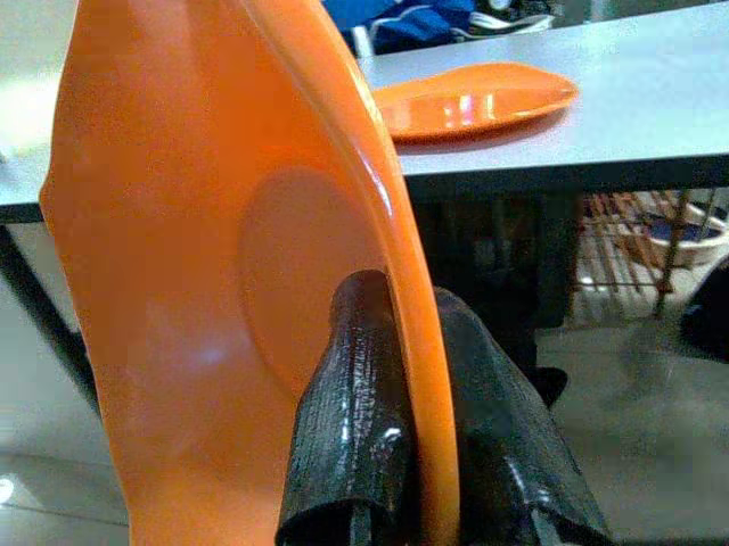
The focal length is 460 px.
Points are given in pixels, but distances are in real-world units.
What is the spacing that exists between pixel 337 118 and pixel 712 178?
277 millimetres

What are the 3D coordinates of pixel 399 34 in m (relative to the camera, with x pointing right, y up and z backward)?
(0.073, 0.461, -0.901)

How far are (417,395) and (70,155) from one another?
0.544 feet

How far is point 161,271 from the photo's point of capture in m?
0.177

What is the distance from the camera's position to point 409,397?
6.0cm

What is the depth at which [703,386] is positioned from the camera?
959 millimetres

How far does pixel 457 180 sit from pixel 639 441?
842mm

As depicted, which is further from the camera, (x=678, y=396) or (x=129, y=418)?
(x=678, y=396)

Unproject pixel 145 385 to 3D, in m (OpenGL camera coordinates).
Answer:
(-0.087, -0.047, -0.185)

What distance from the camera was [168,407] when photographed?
0.183m

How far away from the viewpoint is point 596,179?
0.889ft

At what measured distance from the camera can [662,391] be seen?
96.2cm

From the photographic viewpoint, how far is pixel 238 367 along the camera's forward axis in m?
0.177

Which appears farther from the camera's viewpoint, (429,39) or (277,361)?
(429,39)

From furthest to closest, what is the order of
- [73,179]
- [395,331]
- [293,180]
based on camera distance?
[73,179] > [293,180] > [395,331]

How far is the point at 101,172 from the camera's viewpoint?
167 millimetres

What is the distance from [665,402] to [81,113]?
1.115 m

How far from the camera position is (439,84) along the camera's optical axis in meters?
0.499

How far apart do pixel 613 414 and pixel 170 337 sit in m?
0.991

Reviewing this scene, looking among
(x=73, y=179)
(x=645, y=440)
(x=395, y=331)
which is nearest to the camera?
(x=395, y=331)

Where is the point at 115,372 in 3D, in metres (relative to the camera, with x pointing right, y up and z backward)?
(-0.099, -0.042, -0.185)

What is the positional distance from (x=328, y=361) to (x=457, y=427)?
2.0 cm

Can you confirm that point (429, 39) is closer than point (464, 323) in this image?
No
